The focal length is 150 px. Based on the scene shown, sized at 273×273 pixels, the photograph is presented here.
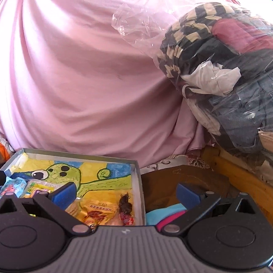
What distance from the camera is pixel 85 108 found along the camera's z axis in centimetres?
42.2

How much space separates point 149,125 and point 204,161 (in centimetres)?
19.8

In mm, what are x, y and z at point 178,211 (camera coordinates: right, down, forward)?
(79, 134, 253)

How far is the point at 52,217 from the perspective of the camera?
2.26 inches

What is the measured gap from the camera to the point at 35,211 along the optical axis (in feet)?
0.22

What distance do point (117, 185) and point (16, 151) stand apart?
335 millimetres

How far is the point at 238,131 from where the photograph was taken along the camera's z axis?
248 mm

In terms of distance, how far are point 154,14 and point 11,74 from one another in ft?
1.56

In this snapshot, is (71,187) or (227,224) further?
(71,187)

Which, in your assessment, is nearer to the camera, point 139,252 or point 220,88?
point 139,252

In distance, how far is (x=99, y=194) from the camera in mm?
318

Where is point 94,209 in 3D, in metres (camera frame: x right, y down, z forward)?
(-0.073, 0.127, 0.244)

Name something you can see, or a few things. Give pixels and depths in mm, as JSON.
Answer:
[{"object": "golden packet", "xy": [96, 211], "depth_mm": 240}, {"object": "dark wrapped sweet", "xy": [126, 207], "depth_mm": 270}]

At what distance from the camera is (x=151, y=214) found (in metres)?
0.26

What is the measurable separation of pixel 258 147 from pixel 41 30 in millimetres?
675

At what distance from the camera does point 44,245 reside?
37mm

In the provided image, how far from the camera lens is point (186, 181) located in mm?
309

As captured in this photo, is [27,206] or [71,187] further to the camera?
[71,187]
